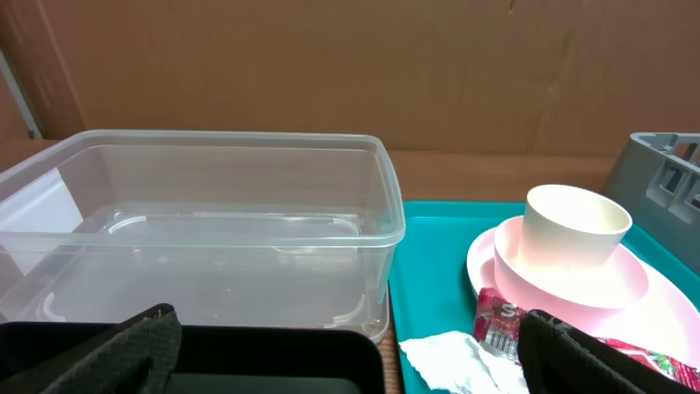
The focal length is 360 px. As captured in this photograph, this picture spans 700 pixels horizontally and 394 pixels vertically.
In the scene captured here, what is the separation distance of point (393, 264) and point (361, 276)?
0.092 meters

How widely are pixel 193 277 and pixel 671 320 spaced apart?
1.367 ft

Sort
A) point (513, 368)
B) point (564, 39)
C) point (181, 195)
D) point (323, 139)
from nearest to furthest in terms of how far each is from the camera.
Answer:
point (513, 368)
point (323, 139)
point (181, 195)
point (564, 39)

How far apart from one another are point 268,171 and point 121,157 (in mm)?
158

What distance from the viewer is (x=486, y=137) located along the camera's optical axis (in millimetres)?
614

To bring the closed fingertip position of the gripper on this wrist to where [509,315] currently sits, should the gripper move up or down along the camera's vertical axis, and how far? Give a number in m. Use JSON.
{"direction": "down", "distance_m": 0.047}

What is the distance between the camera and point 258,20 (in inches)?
20.83

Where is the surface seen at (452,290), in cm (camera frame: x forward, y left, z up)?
(33.3, -9.5, -8.7)

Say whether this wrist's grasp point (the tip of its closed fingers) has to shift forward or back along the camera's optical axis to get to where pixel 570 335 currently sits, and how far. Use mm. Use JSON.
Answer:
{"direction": "back", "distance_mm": 19}

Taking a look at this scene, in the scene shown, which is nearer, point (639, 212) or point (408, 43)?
point (639, 212)

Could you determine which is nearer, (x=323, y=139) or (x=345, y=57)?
(x=323, y=139)

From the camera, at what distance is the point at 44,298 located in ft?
0.976

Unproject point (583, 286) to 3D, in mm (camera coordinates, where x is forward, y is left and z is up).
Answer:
(279, -184, -70)

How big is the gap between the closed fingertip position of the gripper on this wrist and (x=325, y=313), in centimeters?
20.9

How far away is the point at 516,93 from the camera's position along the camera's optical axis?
1.889 feet

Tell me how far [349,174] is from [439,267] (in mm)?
136

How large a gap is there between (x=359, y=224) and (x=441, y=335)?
0.168 metres

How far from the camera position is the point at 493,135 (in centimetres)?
61.2

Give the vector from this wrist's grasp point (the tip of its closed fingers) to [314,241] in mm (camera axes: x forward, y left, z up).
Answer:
(137, 23, 6)

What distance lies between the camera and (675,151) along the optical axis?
0.446 m

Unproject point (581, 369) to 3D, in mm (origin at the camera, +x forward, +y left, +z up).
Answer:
(71, -47, -35)

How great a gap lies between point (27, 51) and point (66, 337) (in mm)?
574

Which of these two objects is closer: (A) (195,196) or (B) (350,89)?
(A) (195,196)

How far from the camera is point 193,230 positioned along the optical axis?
0.396 meters

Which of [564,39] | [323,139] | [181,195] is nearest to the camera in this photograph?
[323,139]

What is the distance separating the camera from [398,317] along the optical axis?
293mm

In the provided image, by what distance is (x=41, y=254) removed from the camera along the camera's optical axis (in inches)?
9.87
